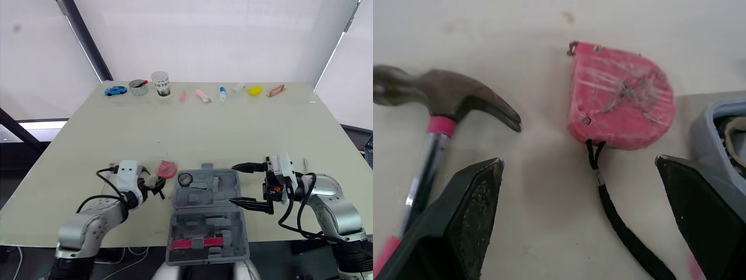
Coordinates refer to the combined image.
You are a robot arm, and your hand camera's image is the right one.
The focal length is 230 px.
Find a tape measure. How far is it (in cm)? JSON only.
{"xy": [620, 99], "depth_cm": 12.1}
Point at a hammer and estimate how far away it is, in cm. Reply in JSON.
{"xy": [449, 99], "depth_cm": 10.6}
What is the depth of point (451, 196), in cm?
6.5
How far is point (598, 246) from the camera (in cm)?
10.3
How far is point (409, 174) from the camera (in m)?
0.10
